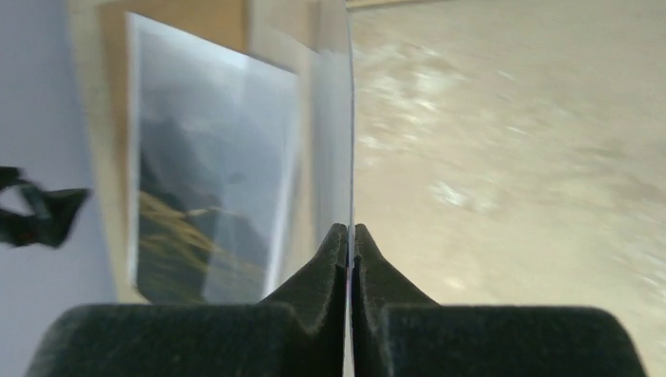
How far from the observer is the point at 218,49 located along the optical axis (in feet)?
1.317

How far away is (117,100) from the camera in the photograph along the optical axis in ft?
1.871

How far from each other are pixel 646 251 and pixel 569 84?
96mm

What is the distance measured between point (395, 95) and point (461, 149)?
2.38 inches

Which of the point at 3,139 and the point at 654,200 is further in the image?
the point at 3,139

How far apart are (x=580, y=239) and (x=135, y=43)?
513 millimetres

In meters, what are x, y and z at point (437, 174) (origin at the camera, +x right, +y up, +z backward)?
(0.071, 0.010, -0.276)

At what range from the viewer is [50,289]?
678mm

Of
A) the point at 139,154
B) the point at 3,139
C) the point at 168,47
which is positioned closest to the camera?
the point at 168,47

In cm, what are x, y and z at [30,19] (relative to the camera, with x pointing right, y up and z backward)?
(-44.4, 24.9, -62.3)

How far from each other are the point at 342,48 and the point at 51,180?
1.921ft

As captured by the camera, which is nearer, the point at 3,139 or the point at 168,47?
the point at 168,47

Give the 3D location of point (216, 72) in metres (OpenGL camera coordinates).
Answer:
(-0.114, 0.114, -0.411)

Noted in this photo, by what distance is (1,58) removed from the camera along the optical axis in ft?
1.987

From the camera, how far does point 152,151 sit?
532 millimetres

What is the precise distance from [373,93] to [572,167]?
14.1cm

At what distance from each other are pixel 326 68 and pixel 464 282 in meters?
0.189

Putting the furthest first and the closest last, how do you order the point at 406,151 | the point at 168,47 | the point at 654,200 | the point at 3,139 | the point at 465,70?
the point at 3,139 → the point at 168,47 → the point at 406,151 → the point at 465,70 → the point at 654,200

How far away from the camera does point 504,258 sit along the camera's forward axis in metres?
0.257

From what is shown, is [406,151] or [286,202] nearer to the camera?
[406,151]

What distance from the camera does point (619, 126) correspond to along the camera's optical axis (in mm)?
202

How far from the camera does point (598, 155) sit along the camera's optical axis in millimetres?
211

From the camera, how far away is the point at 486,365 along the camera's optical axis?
31 millimetres
